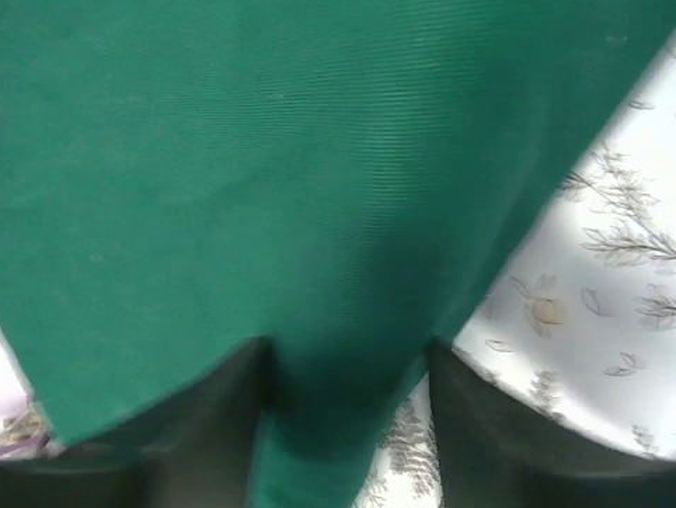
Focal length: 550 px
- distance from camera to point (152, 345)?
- 7.8 inches.
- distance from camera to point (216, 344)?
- 6.8 inches.
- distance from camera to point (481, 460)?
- 3.2 inches.
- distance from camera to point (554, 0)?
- 4.1 inches.
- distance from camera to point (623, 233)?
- 5.5 inches.
